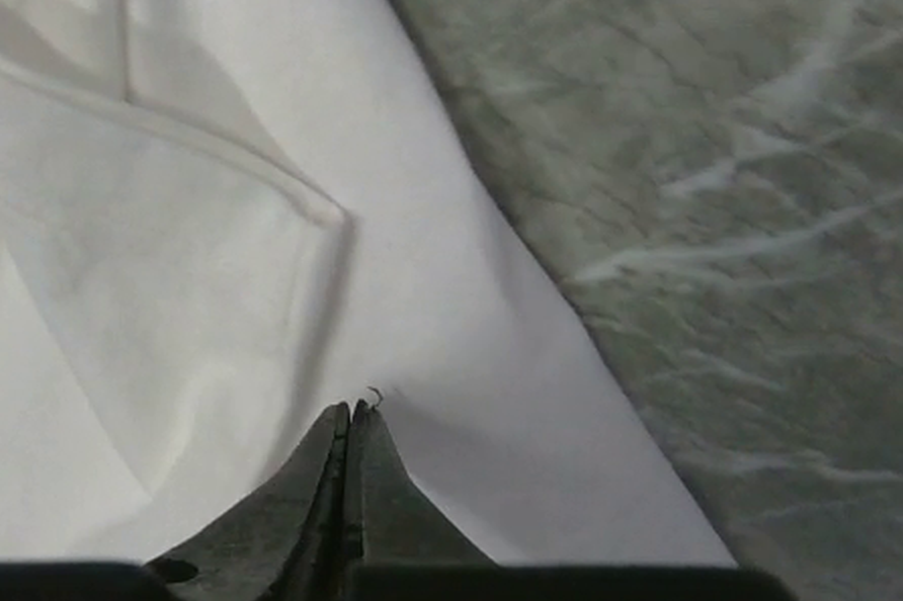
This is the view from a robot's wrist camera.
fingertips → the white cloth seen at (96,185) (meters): 0.067
